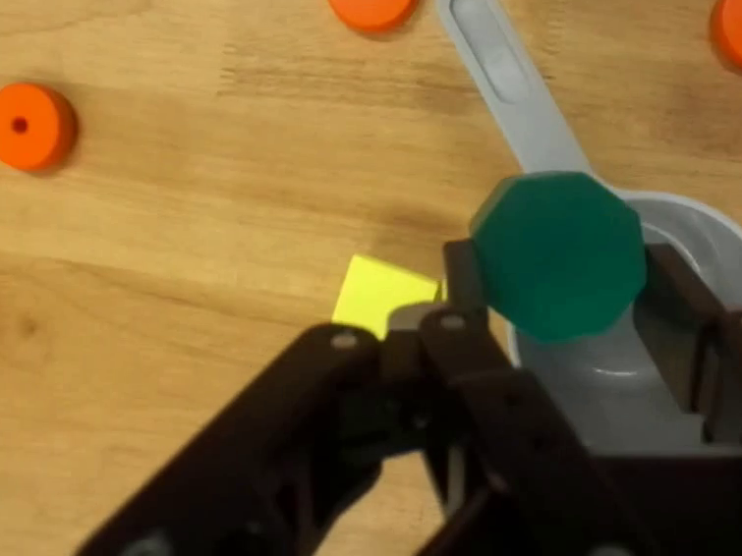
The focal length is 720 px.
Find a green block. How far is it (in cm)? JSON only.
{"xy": [553, 230], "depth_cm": 16.0}
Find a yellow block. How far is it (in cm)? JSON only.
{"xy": [382, 287], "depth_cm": 26.5}
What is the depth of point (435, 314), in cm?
12.9
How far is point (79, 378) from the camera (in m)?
0.313
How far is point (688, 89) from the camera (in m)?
0.275
